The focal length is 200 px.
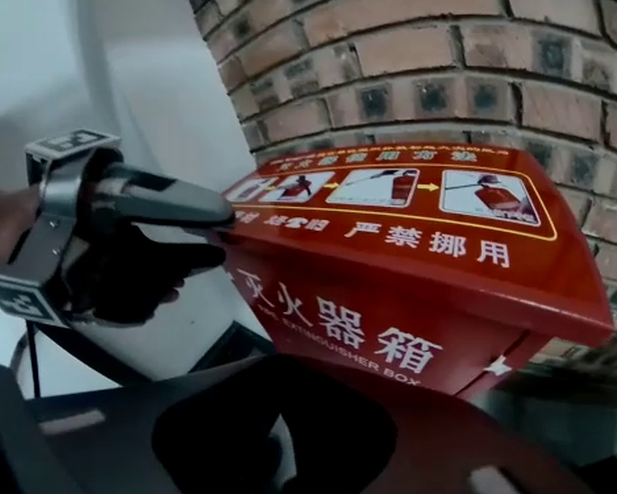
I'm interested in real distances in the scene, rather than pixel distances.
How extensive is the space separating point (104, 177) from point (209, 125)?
26.5 cm

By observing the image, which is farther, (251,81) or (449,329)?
(251,81)

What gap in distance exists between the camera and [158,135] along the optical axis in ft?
0.84

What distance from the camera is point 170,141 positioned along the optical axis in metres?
0.27

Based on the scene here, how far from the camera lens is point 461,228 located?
0.313ft

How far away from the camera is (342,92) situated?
235mm

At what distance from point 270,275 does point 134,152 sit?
0.33 meters

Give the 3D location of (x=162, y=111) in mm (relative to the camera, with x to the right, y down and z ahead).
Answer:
(-235, -233, 243)

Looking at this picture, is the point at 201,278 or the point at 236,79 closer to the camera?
the point at 236,79

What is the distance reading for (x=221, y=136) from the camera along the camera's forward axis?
0.32m

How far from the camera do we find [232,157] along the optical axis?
0.35 meters

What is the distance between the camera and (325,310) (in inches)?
6.82

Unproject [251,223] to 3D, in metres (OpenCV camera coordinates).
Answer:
(-0.048, -0.021, 0.165)

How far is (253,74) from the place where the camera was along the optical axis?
0.855 feet

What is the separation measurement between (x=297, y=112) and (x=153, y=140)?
247mm

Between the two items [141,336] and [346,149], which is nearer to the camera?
[346,149]

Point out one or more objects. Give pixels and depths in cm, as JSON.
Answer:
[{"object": "fire extinguisher box", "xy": [416, 283], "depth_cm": 9.0}]

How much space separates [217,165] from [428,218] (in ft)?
1.18
